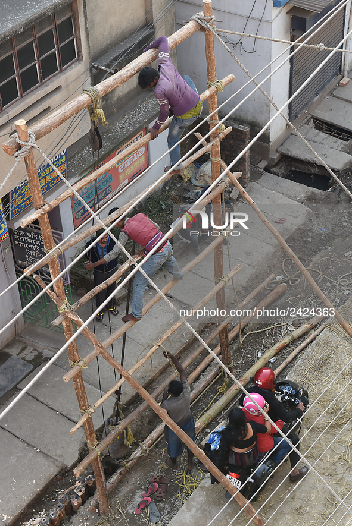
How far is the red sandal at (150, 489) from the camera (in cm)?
1443.0
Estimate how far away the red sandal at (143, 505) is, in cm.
1420.3
